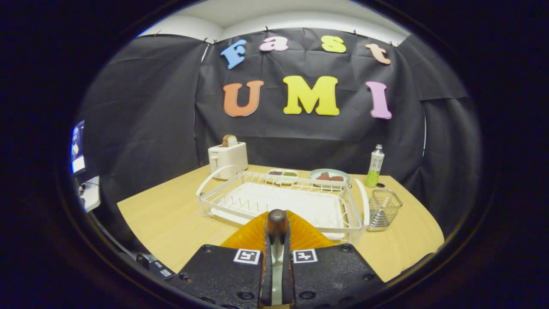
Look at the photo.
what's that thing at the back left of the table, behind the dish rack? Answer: a white toaster
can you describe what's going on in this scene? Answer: a gripper is pointed at a light wooden table set up like a little kitchen, with a white dish rack in the middle and a toaster, plates, a bottle and a wire basket around it. black cloth hangs behind the table, with big colourful letters spelling "fast umi" on it.
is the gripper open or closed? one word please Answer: closed
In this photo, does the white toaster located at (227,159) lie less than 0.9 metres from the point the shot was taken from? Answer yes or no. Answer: Yes
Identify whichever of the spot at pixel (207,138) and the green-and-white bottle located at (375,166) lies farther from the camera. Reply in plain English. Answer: Comparing how far the spot at pixel (207,138) and the green-and-white bottle located at (375,166) are from the camera, the farther is the spot at pixel (207,138).
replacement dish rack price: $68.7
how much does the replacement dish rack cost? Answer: $68.7
